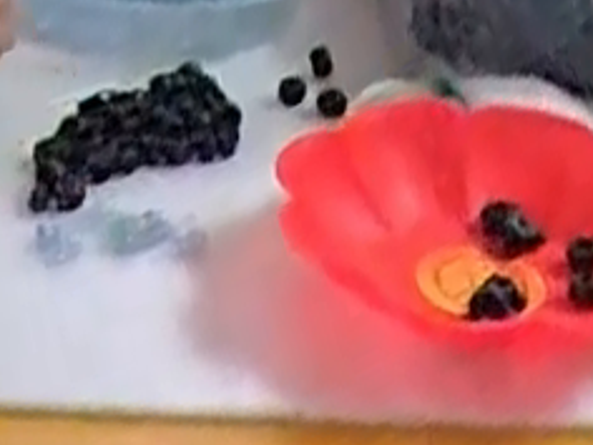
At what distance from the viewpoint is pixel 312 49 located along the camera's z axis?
99.1 cm

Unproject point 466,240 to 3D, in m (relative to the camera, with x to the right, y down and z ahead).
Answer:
(0.085, 0.009, 0.768)

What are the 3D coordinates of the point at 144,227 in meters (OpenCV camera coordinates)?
(-0.081, 0.003, 0.796)

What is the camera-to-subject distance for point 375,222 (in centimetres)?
75.6

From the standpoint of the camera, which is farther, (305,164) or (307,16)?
(307,16)

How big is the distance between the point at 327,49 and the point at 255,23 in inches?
2.02

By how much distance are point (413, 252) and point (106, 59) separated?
0.795 feet

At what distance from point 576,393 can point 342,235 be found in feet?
0.459

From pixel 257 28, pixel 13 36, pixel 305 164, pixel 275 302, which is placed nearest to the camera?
pixel 275 302

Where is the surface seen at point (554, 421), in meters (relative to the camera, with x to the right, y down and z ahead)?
(0.114, 0.088, 0.676)

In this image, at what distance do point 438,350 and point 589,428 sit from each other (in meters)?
0.099

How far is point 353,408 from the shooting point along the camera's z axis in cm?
63.2

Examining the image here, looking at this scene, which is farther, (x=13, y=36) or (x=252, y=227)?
(x=13, y=36)

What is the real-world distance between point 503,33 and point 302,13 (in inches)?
5.10

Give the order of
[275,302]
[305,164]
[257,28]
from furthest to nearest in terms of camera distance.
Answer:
[257,28], [305,164], [275,302]

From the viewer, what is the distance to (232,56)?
0.964 metres

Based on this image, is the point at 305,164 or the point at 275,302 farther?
the point at 305,164

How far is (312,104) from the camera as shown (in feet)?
3.128

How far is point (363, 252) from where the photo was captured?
747 millimetres

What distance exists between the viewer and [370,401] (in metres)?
0.631

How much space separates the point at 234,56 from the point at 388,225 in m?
0.247

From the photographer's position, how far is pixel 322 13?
996 mm

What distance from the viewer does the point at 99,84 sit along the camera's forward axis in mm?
884
